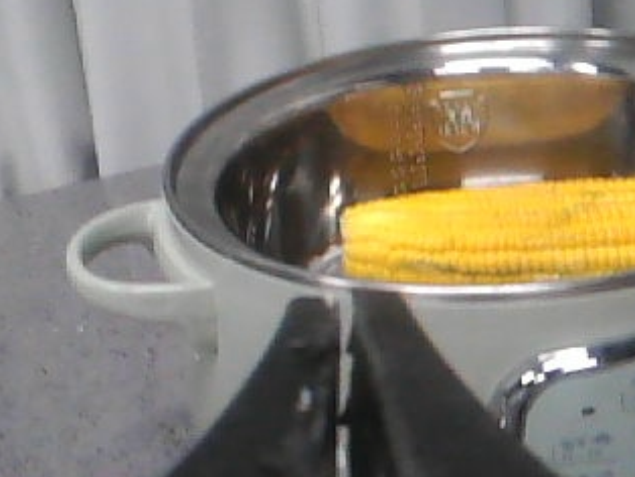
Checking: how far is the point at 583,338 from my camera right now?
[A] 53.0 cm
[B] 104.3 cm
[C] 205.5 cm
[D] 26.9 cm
D

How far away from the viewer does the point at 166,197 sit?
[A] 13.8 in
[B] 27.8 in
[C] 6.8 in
A

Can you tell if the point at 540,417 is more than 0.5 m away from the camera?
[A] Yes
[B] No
B

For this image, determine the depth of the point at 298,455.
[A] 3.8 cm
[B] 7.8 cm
B

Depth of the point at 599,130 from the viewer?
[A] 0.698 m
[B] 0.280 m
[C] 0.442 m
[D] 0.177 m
C

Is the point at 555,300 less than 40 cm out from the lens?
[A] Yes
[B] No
A

